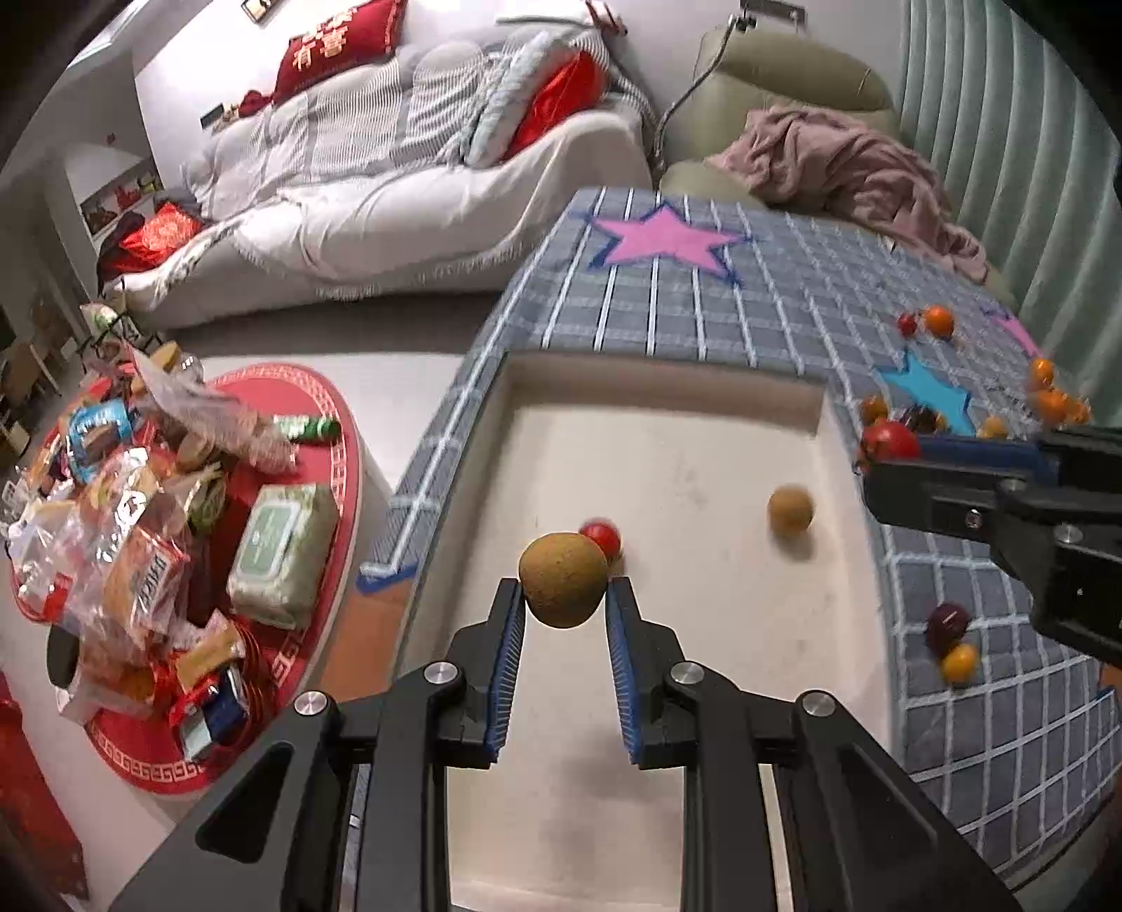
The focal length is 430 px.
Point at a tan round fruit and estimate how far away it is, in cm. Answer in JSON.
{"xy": [562, 568], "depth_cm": 11.0}
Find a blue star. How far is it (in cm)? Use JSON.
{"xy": [917, 381], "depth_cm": 27.9}
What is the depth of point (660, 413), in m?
0.258
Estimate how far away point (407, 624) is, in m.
0.161
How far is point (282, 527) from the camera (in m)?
0.379
